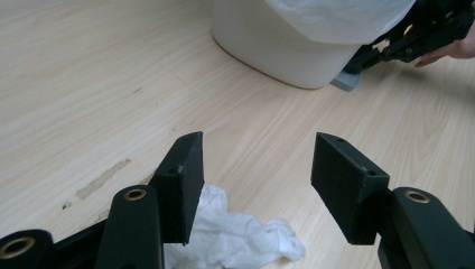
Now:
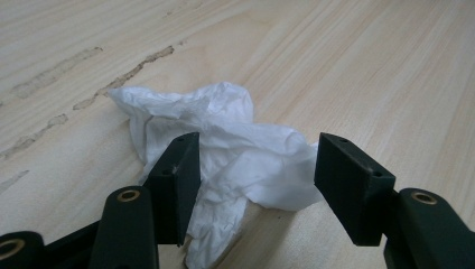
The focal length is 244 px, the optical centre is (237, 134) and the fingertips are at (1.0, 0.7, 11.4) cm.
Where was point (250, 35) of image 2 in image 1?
[227, 143]
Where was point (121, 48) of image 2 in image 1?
[142, 159]
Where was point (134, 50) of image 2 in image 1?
[151, 160]
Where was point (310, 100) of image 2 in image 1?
[267, 190]
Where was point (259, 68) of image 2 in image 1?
[233, 169]
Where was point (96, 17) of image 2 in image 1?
[126, 136]
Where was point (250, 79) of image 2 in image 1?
[226, 177]
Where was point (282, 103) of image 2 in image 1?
[247, 195]
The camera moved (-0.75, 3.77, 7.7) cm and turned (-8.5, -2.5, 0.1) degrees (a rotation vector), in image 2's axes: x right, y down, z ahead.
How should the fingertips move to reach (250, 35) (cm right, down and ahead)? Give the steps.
Match in image 1: (227, 143)
Lens distortion: small
With the camera's turn undone = (227, 143) rotated by (8.5, 2.5, -0.1) degrees = (238, 107)
Disparity in y = 107 - 35 = 72 px
Pixels from centre = 107 - 134 = -27 px
Depth = (focal length × move down - pixels from centre × move ahead) / disparity = (244 × 3.77 - (-27) × 7.7) / 72 = (919.88 - (-207.9)) / 72 = 1127.78 / 72 = 15.7 cm
Right of the camera = (x - centre x) × depth / focal length = (250 - 237) × 15.7 / 244 = 0.8 cm
Down from the camera = (y - centre y) × depth / focal length = (35 - 134) × 15.7 / 244 = -6.4 cm
From the fingertips = (right, down, depth) - fingertips = (0.8, -6.4, 15.7) - (1.0, 0.7, 11.4) = (-0.2, -7.1, 4.3) cm
Between the fingers? no
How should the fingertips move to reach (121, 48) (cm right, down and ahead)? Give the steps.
Match in image 1: (142, 159)
Lens distortion: small
With the camera's turn undone = (142, 159) rotated by (8.5, 2.5, -0.1) degrees = (154, 123)
Disparity in y = 123 - 48 = 75 px
Pixels from centre = 123 - 134 = -11 px
Depth = (focal length × move down - pixels from centre × move ahead) / disparity = (244 × 3.77 - (-11) × 7.7) / 75 = (919.88 - (-84.7)) / 75 = 1004.58 / 75 = 13.4 cm
Right of the camera = (x - centre x) × depth / focal length = (121 - 237) × 13.4 / 244 = -6.4 cm
Down from the camera = (y - centre y) × depth / focal length = (48 - 134) × 13.4 / 244 = -4.7 cm
From the fingertips = (right, down, depth) - fingertips = (-6.4, -4.7, 13.4) - (1.0, 0.7, 11.4) = (-7.4, -5.4, 2.0) cm
Between the fingers? no
